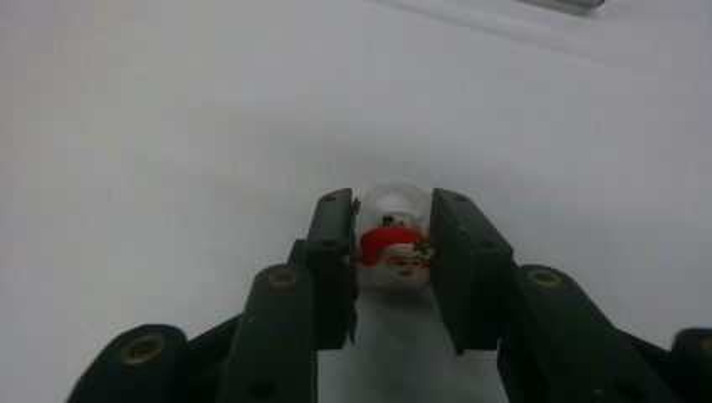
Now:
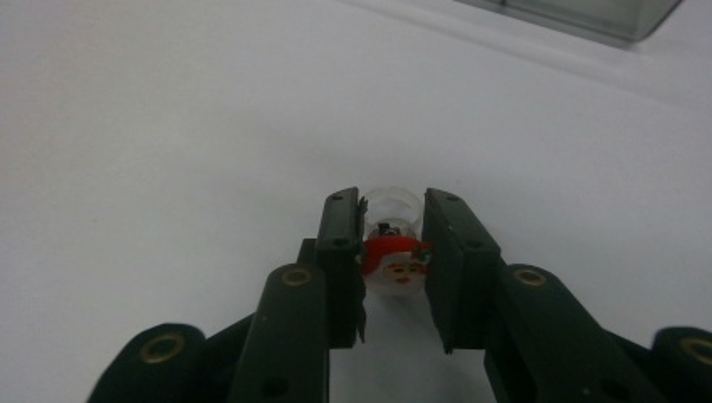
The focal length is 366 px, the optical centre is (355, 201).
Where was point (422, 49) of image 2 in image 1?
[369, 24]
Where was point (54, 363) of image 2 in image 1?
out of view
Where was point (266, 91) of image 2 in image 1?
[198, 76]
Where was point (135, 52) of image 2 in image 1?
[51, 39]
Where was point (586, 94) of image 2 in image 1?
[545, 65]
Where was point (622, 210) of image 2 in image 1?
[585, 186]
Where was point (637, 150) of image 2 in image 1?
[599, 121]
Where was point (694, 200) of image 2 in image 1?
[659, 172]
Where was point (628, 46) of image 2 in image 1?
[586, 12]
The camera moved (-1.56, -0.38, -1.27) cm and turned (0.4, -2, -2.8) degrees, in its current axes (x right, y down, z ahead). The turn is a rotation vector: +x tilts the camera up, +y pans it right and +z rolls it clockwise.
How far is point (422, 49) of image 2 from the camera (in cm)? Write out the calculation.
Same point in image 1: (369, 24)
Lens distortion: small
With the camera's turn undone = (369, 24) rotated by (-0.4, 2, 2.8) degrees = (390, 28)
Disparity in x = 390 - 422 = -32 px
Pixels from centre = 390 - 355 = 35 px
Depth = (focal length * move right - pixels from centre * move ahead) / disparity = (366 * (-1.56) - 35 * (-1.27)) / (-32) = (-570.96 - (-44.45)) / (-32) = -526.51 / (-32) = 16.5 cm
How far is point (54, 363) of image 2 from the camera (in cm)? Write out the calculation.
Same point in image 1: out of view, so can't triangulate
Depth ≈ 11.7 cm
